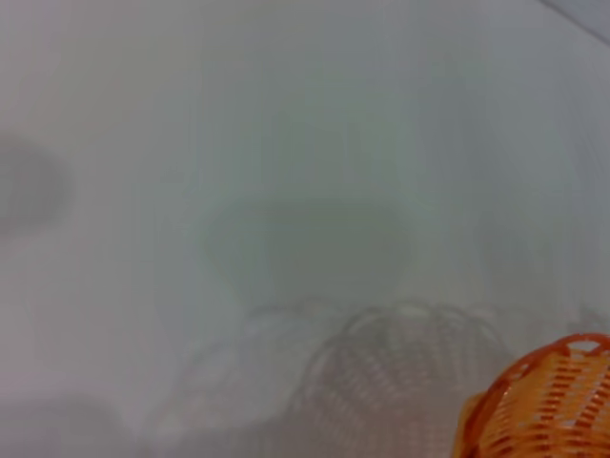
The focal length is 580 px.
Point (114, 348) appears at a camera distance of 193 millimetres.
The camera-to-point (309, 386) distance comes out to 238 millimetres.
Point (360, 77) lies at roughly 305 millimetres from the camera.
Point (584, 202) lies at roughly 439 millimetres from the camera.
